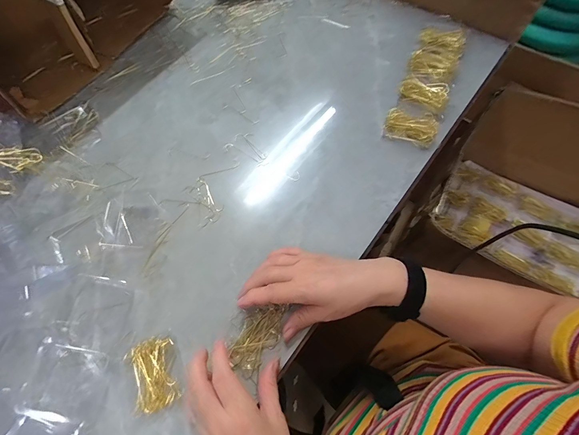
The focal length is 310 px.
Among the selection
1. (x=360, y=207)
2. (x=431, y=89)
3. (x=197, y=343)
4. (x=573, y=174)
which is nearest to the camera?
(x=197, y=343)

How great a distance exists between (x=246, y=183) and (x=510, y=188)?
2.136 feet

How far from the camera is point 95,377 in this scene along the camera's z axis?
35.4 centimetres

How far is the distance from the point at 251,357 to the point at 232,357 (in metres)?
0.021

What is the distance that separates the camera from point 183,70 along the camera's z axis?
0.563m

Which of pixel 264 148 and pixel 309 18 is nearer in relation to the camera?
pixel 264 148

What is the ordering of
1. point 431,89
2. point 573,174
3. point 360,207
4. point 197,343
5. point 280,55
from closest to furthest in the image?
point 197,343
point 360,207
point 431,89
point 280,55
point 573,174

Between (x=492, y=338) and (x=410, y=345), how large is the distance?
17.7 centimetres

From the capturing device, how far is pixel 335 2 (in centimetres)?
62.5

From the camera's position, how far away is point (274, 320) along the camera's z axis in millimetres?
365

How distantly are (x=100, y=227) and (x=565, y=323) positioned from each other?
1.771ft

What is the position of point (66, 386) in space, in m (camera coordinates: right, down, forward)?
(-0.248, 0.188, 0.350)

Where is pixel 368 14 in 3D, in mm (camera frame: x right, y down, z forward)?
(152, -388, 600)

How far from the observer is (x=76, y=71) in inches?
22.07

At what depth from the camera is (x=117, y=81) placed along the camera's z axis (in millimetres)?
557

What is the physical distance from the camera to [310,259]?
1.172 ft

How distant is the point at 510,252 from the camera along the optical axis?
0.670 metres

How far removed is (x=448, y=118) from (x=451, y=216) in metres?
0.307

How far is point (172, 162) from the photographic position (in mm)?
474

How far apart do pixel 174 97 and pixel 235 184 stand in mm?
212

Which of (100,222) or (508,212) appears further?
(508,212)

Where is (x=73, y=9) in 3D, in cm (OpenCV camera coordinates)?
(-34.1, -32.7, 49.5)

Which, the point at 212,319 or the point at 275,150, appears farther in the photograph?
the point at 275,150
